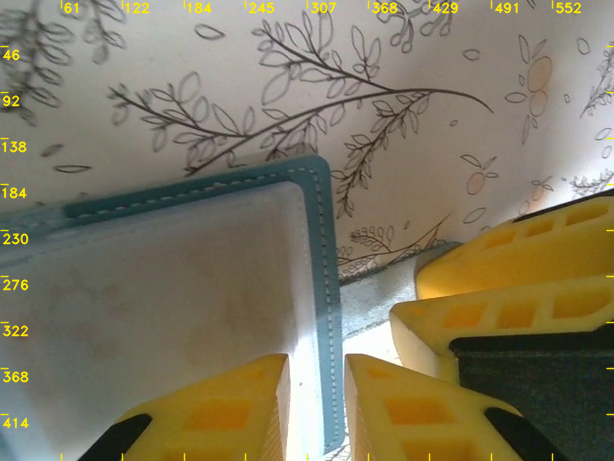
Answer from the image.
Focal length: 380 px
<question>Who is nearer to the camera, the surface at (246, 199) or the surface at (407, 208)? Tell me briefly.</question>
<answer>The surface at (246, 199) is closer.</answer>
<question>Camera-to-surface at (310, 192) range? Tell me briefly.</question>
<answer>0.097 m or so.</answer>
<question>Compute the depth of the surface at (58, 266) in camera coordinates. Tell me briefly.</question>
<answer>It's roughly 0.070 m from the lens.</answer>
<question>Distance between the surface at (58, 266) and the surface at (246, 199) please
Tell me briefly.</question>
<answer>The distance is about 0.039 m.</answer>
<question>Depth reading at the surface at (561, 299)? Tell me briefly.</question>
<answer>Maybe 0.076 m.</answer>
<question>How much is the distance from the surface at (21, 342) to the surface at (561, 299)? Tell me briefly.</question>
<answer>Estimated: 0.105 m.</answer>
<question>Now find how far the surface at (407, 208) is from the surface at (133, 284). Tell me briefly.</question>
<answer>Somewhere around 0.080 m.</answer>
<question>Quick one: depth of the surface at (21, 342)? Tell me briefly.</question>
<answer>I'd estimate 0.070 m.</answer>
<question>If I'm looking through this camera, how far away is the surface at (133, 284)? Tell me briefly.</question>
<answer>Looks like 0.077 m.</answer>
